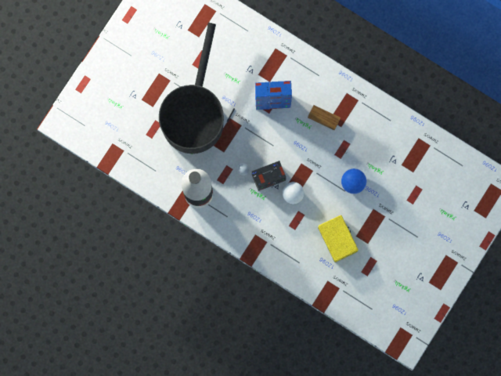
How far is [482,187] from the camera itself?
4.340m

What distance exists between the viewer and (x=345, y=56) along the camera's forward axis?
510.6 centimetres

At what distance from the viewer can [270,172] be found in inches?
168.59

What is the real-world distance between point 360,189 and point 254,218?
289 mm

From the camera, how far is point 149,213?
5.040 m

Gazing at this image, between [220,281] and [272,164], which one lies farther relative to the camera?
[220,281]

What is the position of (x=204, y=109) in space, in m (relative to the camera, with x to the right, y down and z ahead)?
(-0.122, -0.209, 4.368)

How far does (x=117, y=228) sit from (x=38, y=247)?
24.8 centimetres

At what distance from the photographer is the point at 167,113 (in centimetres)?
436.6

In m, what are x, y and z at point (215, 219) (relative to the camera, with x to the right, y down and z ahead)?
(-0.092, 0.083, 4.331)

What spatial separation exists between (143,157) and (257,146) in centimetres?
30.2

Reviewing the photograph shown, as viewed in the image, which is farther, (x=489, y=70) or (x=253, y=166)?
(x=489, y=70)

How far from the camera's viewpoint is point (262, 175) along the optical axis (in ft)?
14.045

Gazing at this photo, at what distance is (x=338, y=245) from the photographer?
428.0 centimetres

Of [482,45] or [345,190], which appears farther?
[482,45]

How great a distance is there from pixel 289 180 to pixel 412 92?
0.890 metres

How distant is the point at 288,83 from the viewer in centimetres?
420.1
